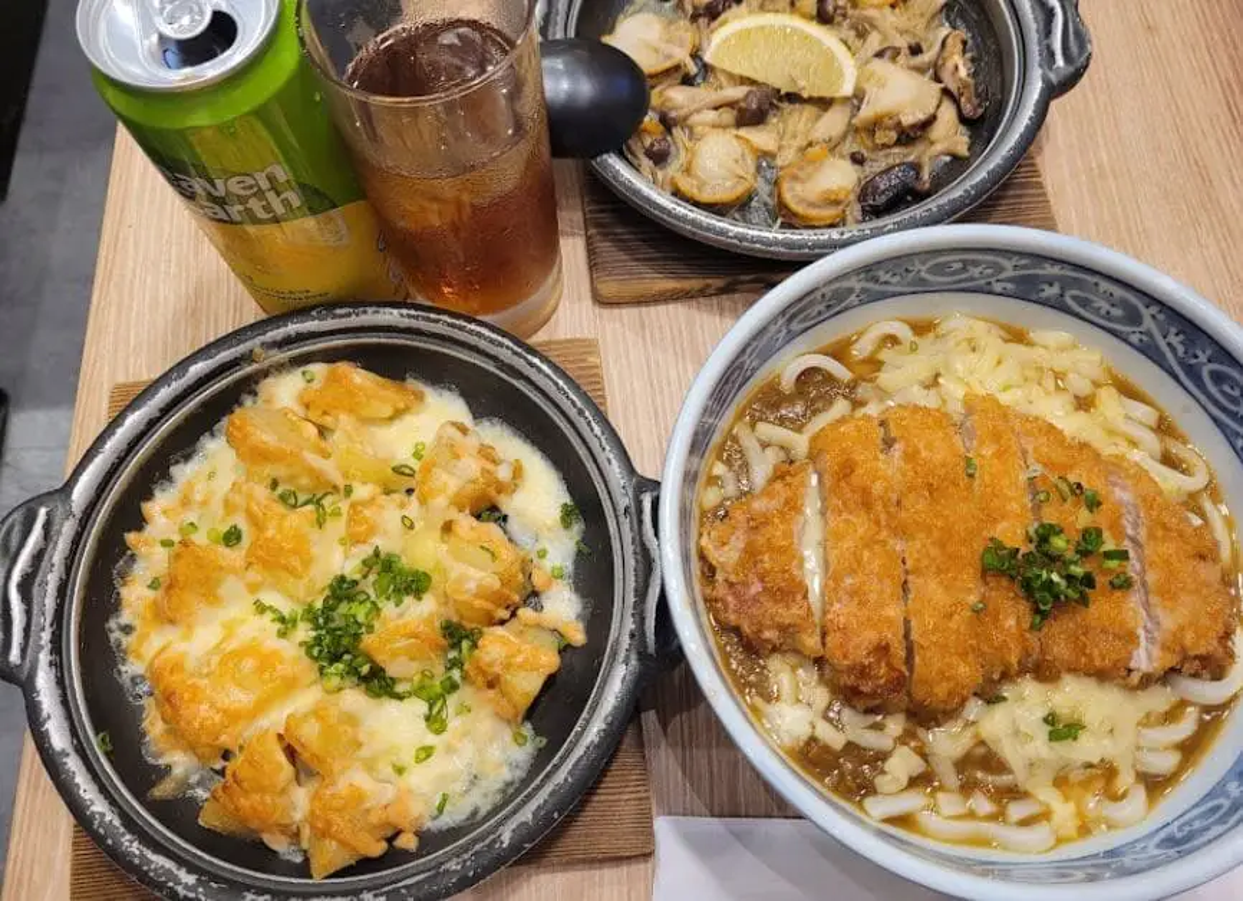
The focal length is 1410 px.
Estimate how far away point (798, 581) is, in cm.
45.2
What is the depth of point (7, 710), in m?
0.654
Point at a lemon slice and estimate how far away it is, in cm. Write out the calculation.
Position in the image: (784, 55)
Endpoints: (712, 36), (856, 72)
Size in pixels = √((856 - 712)² + (72 - 36)²) = 148 px
Real size ≈ 6.5 cm
Depth = focal length × real size / size in pixels = 1410 × 6.5 / 148 = 61.9 cm
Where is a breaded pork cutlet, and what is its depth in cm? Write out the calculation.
Position in the image: (939, 555)
Endpoints: (925, 409), (950, 710)
Size in pixels = √((950 - 925)² + (710 - 409)²) = 302 px
Real size ≈ 9.7 cm
Depth = focal length × real size / size in pixels = 1410 × 9.7 / 302 = 45.3 cm
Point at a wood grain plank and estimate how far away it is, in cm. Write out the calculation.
Position in the image: (721, 271)
Endpoints: (592, 263), (1048, 207)
Size in pixels = √((1048 - 592)² + (263 - 207)²) = 459 px
Real size ≈ 18.6 cm
Depth = focal length × real size / size in pixels = 1410 × 18.6 / 459 = 57.1 cm
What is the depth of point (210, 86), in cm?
43.6
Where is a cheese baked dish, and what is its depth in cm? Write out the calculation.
Position in the image: (350, 613)
Endpoints: (269, 845), (428, 385)
Size in pixels = √((428 - 269)² + (845 - 385)²) = 487 px
Real size ≈ 16.8 cm
Depth = focal length × real size / size in pixels = 1410 × 16.8 / 487 = 48.6 cm
